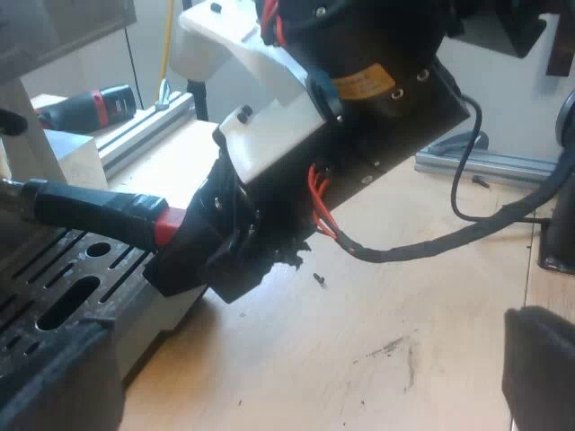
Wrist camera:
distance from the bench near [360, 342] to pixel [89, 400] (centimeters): 33.9
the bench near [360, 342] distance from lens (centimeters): 42.3
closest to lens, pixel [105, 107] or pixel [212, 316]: pixel [212, 316]
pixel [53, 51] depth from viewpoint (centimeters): 28.7
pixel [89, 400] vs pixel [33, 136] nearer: pixel [89, 400]
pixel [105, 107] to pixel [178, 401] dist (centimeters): 48.1
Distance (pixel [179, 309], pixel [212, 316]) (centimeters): 3.3
